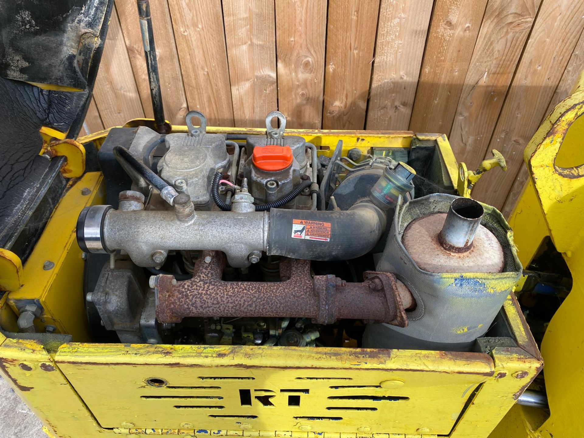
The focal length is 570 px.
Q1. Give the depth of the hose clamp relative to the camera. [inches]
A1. 33.1in

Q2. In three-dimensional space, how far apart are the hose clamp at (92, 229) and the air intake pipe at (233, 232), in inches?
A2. 8.1in

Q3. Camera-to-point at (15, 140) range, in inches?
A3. 39.2in

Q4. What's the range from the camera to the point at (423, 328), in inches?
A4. 33.3in

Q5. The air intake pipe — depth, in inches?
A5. 33.8in

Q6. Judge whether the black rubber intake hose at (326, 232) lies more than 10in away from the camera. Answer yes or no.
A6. Yes

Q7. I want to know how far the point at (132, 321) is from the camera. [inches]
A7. 35.7in

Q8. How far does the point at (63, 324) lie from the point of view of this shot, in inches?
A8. 36.2in

